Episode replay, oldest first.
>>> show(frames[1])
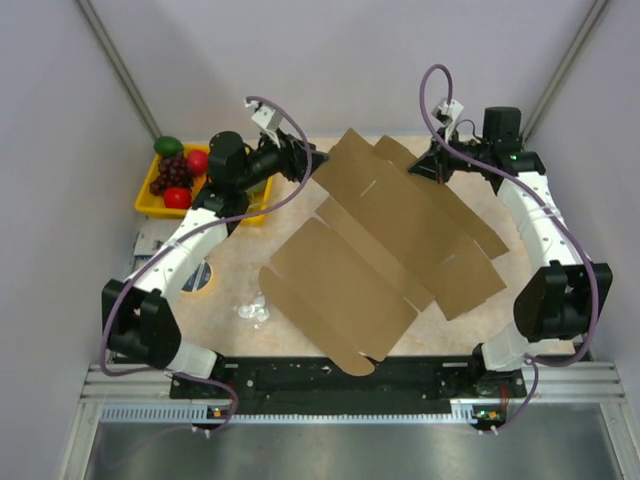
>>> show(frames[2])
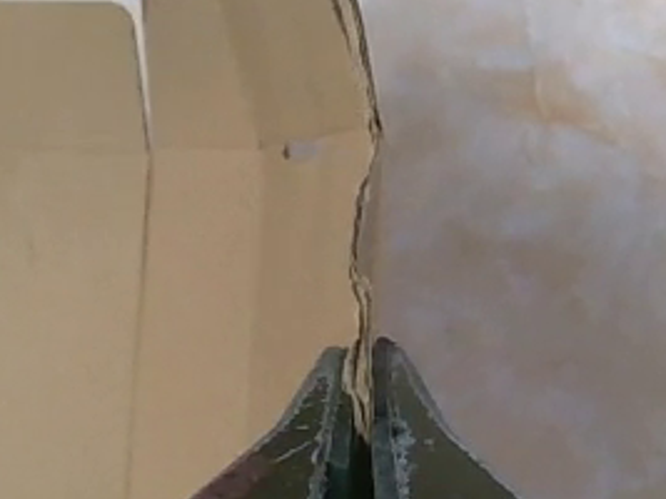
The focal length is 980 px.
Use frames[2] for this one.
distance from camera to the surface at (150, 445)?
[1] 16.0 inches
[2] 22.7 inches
[1]

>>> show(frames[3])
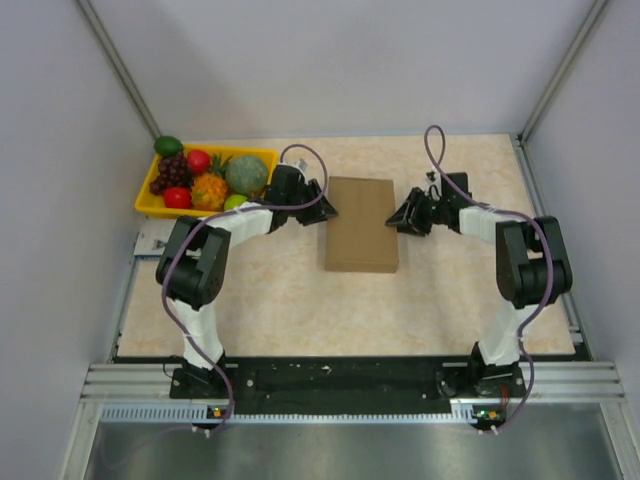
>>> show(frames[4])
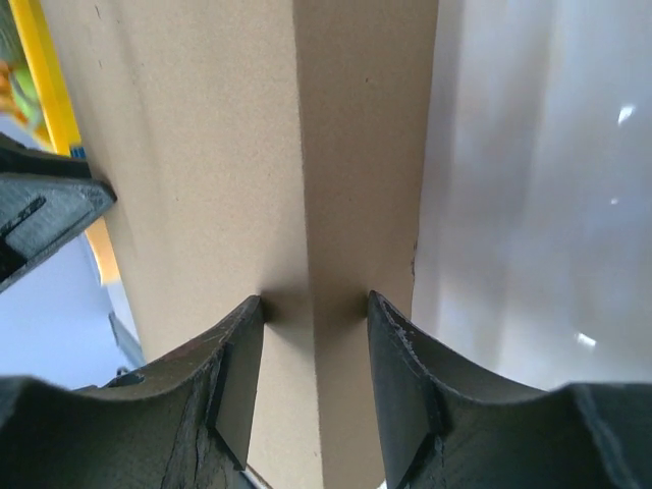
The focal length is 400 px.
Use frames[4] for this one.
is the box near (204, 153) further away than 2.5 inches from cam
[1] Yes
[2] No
[1]

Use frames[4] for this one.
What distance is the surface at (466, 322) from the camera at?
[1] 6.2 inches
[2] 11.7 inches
[1]

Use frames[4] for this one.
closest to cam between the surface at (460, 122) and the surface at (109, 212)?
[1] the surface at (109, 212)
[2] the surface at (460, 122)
[2]

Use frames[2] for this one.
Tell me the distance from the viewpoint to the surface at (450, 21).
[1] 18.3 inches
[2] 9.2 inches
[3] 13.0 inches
[1]

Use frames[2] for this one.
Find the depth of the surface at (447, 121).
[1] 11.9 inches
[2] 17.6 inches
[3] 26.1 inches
[2]

